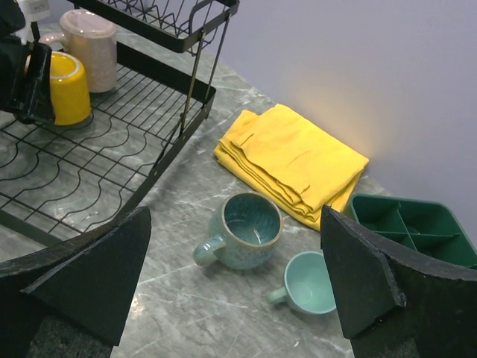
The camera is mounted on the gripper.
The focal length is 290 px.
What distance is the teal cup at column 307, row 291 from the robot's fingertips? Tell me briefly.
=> My estimate: 35.7 centimeters.
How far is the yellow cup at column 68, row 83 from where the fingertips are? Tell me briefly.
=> Roughly 42.5 centimeters.
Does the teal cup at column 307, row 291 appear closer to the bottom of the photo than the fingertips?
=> Yes.
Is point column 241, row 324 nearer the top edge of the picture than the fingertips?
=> No.
